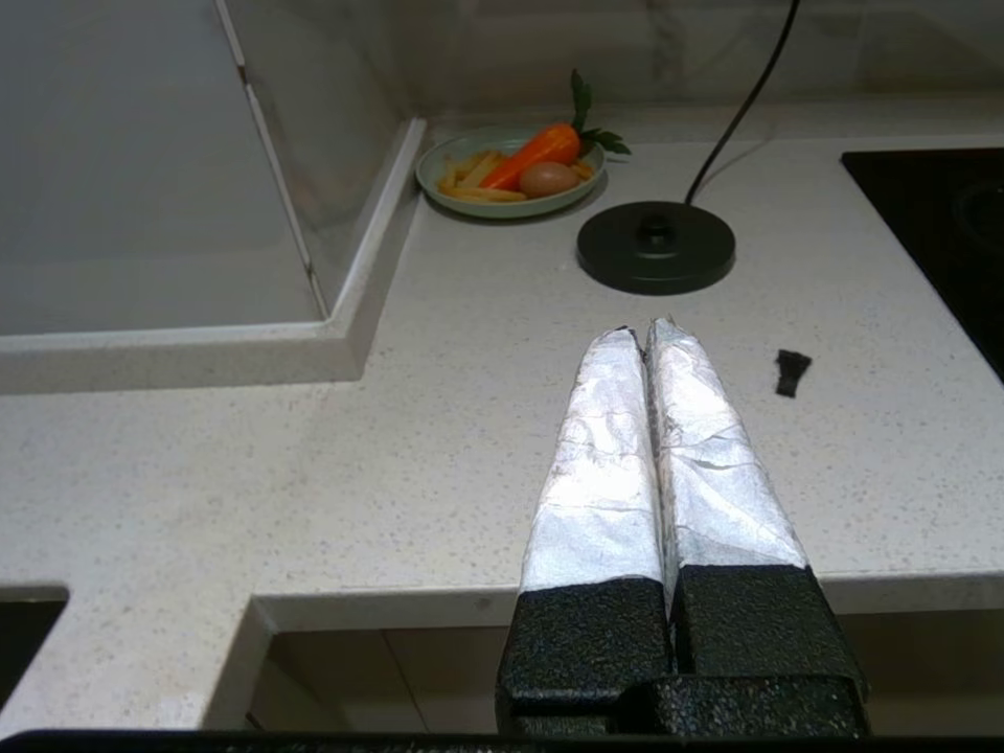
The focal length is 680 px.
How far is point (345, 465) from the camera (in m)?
0.44
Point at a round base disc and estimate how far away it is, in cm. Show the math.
Position in the image: (656, 244)
Edge pixels: (577, 247), (734, 247)
Size in the image = 734 - 577 = 157 px
Physical size ≈ 14.0 cm
Distance from the camera = focal length · physical size / size in the image = 680 · 14.0 / 157 = 60.6 cm
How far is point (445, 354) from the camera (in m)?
0.53
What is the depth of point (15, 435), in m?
0.47
